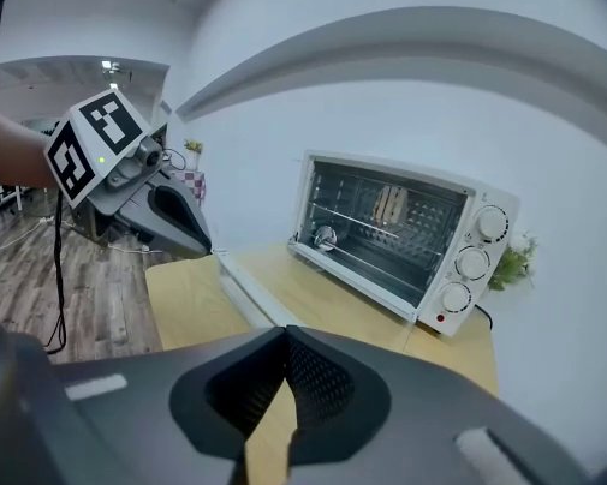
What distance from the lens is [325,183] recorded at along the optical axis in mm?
465

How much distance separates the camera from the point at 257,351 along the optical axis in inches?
2.99

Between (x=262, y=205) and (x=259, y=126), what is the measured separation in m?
0.466

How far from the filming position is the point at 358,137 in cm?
57.7

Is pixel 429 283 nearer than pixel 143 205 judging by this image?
No

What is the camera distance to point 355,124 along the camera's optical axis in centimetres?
57.5

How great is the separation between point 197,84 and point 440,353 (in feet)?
7.062

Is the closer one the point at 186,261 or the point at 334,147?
the point at 186,261

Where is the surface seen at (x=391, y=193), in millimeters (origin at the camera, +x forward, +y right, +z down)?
(422, 217, -119)

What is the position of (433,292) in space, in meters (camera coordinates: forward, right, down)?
(0.272, 0.221, 0.084)

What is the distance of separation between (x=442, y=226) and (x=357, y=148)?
14.76 inches

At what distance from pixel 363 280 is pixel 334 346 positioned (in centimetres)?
30.9

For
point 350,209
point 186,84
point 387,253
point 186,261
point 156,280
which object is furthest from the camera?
point 186,84

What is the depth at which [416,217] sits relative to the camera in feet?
1.561

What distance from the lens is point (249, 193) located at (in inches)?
41.52

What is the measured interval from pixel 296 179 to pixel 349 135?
0.299 metres

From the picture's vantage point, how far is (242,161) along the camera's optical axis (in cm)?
106.7

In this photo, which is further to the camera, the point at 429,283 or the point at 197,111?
the point at 197,111

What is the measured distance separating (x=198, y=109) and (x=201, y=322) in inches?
88.27

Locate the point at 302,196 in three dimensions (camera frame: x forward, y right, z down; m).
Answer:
(0.439, -0.002, -0.114)

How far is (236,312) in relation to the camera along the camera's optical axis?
259 mm

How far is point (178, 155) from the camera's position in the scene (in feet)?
5.034

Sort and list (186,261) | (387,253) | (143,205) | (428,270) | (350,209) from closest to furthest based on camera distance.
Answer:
(143,205), (186,261), (428,270), (387,253), (350,209)
